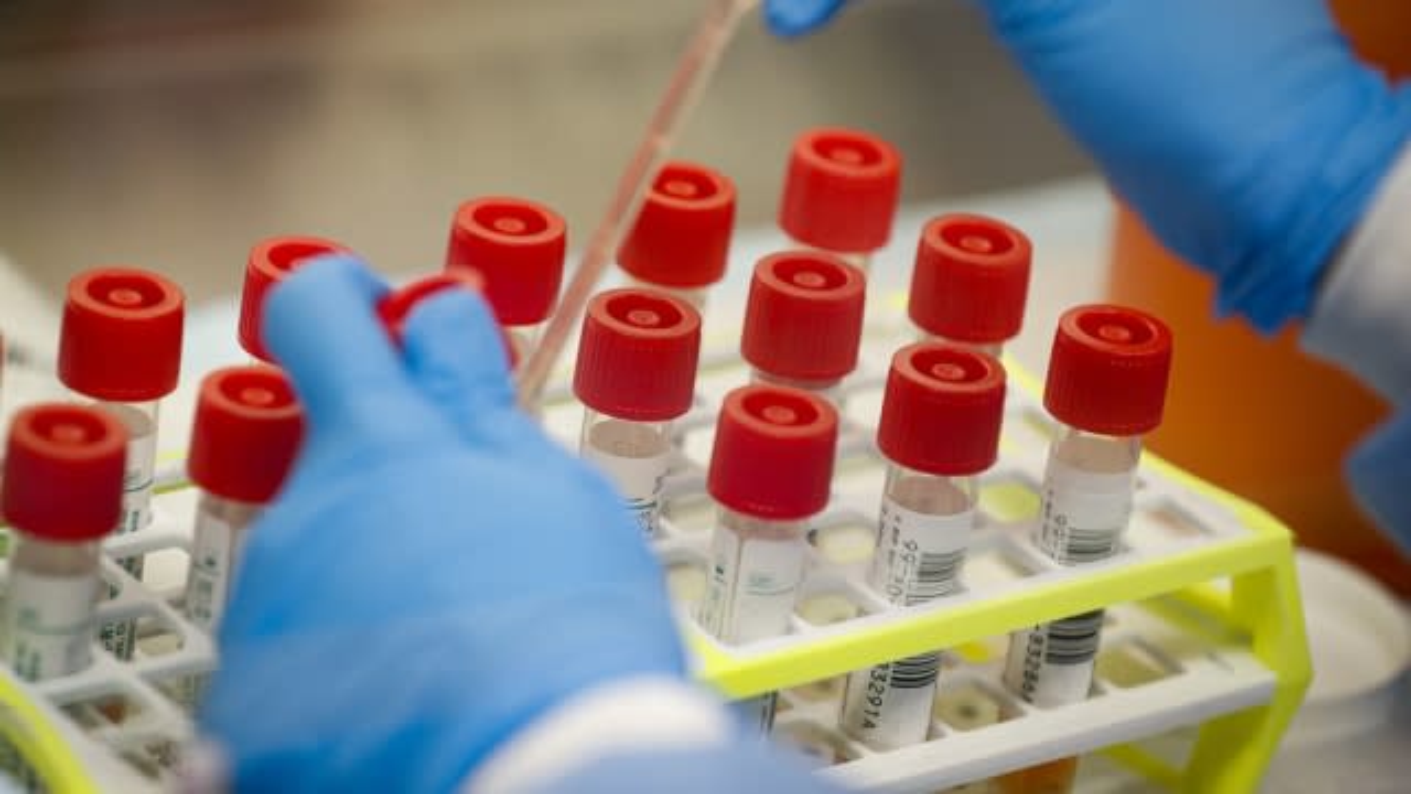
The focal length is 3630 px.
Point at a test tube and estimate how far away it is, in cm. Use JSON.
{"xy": [922, 519], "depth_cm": 56.5}
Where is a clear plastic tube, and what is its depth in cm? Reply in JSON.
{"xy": [907, 583], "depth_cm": 56.7}
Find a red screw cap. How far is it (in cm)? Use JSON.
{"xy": [122, 334], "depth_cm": 55.2}
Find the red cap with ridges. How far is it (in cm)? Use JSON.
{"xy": [424, 290], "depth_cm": 49.9}
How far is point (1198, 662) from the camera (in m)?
0.609
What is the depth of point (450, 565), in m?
0.466
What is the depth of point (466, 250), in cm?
57.8
